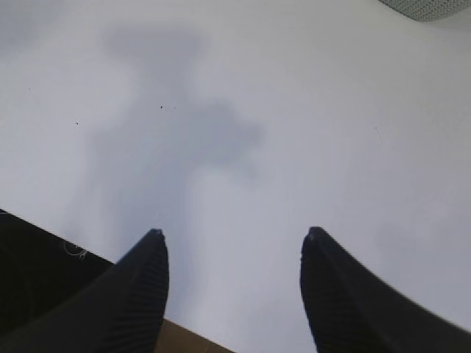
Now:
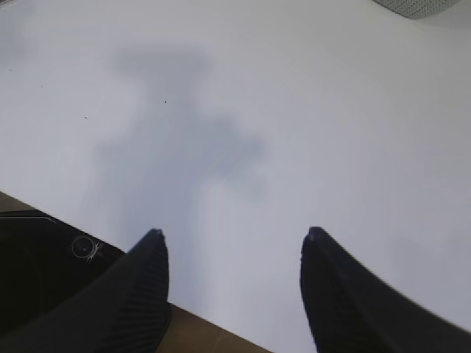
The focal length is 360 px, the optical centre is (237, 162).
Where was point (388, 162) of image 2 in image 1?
[389, 172]
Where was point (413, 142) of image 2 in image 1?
[416, 152]
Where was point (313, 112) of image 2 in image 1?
[314, 117]
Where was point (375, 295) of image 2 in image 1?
on the gripper
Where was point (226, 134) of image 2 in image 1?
[222, 138]
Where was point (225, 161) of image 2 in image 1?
[221, 167]
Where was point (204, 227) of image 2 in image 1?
[196, 236]
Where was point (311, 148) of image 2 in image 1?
[311, 156]
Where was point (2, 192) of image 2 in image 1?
out of view
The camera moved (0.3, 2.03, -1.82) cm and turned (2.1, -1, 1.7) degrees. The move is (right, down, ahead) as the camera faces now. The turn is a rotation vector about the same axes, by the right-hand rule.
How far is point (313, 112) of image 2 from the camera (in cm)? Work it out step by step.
Match in image 1: (314, 117)
Lens distortion: small
Without the rotation = (314, 117) rotated by (-2.1, 1, -1.7) degrees = (319, 128)
Shift in y = 128 - 112 = 16 px
Pixels from centre = 128 - 162 = -34 px
Depth = (focal length × move down - pixels from centre × move ahead) / shift = (360 × 2.03 - (-34) × (-1.82)) / 16 = (730.8 - 61.88) / 16 = 668.92 / 16 = 41.8 cm
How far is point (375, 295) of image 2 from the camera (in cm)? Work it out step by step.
Match in image 1: it moves with the camera, so can't triangulate
Depth by eye ≈ 7.8 cm
